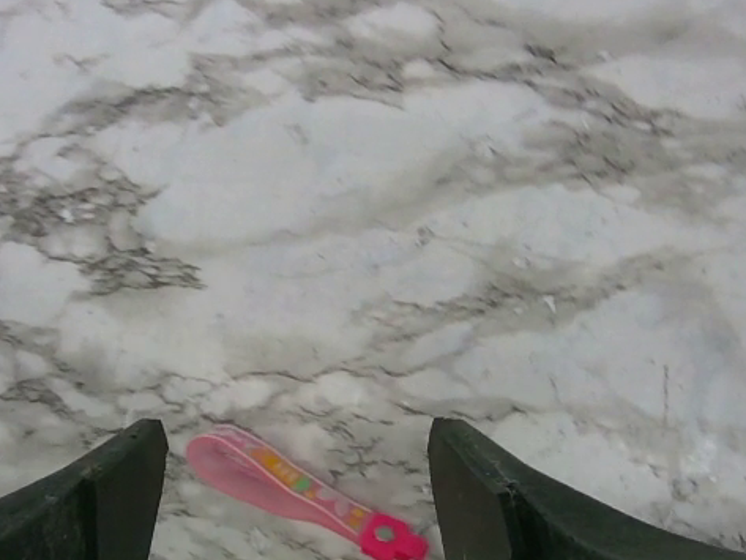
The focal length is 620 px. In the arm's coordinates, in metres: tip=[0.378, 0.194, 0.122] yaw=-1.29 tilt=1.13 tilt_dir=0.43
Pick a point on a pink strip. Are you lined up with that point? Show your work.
Pink strip: at (229, 458)
Going straight down, the gripper lands at: (386, 456)
Error right in the image ~ -0.068 m
Error up in the image ~ 0.001 m
Image right, in the arm's axes = (cos(yaw), sin(yaw)) = (cos(-1.29), sin(-1.29)) = (0.277, -0.961)
Image up, in the arm's axes = (-sin(yaw), cos(yaw)) = (0.961, 0.277)
Move = error right * image right + error up * image up = -0.068 * (0.277, -0.961) + 0.001 * (0.961, 0.277) = (-0.018, 0.066) m
New position = tip + move = (0.378, 0.194) + (-0.018, 0.066) = (0.360, 0.260) m
Distance to move = sqrt((-0.018)**2 + 0.066**2) = 0.068 m
Lined up (within 0.02 m)? 0.068 >= 0.02, so no
